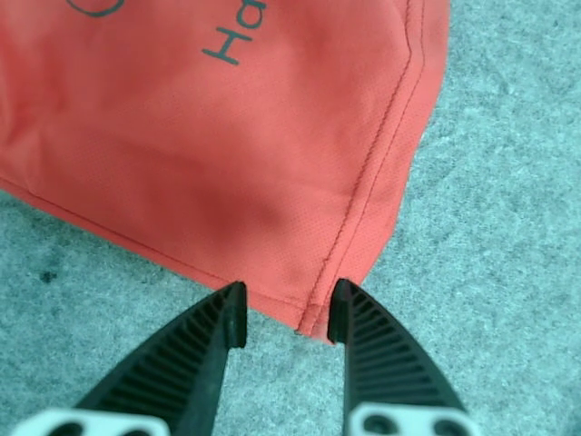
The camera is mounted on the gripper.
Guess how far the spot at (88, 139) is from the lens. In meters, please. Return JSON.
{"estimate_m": 0.174}
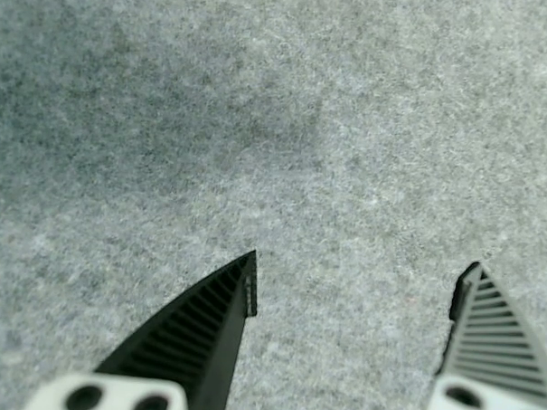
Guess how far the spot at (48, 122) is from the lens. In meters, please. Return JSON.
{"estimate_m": 0.148}
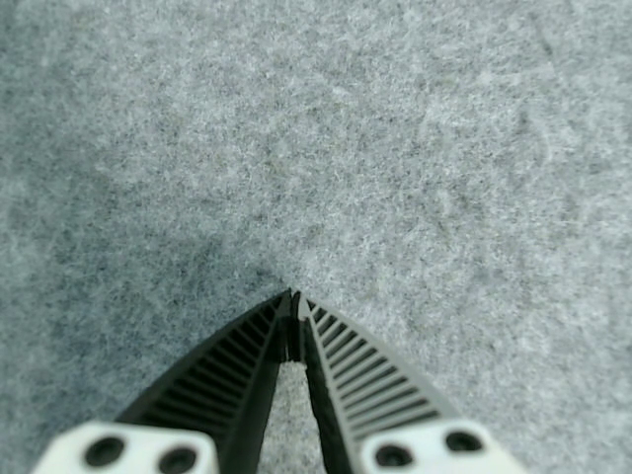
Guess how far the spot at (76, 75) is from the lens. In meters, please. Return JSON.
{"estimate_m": 0.156}
